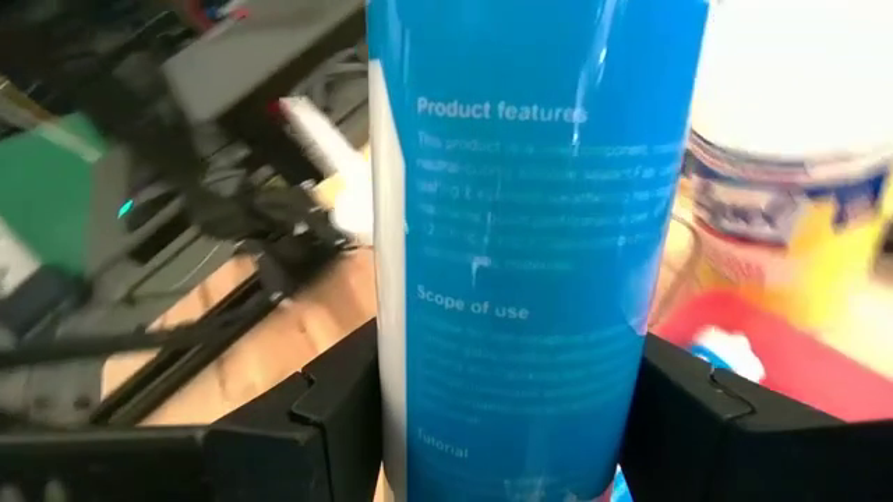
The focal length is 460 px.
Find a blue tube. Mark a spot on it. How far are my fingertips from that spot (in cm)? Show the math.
Where the fingertips would meet: pixel (499, 332), depth ≈ 10.9 cm
Blue tube: pixel (532, 91), depth ≈ 5.2 cm
Forward = object depth - fingertip depth = 5.2 - 10.9 = -5.7 cm
Right of the fingertips ≈ -0.2 cm
Down from the fingertips ≈ -3.7 cm
Total distance = √(forward² + right² + down²) = √((-5.7)² + (-0.2)² + (-3.7)²) = 6.8 cm
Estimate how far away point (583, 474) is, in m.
0.07
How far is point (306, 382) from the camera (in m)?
0.07
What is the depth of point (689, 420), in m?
0.07
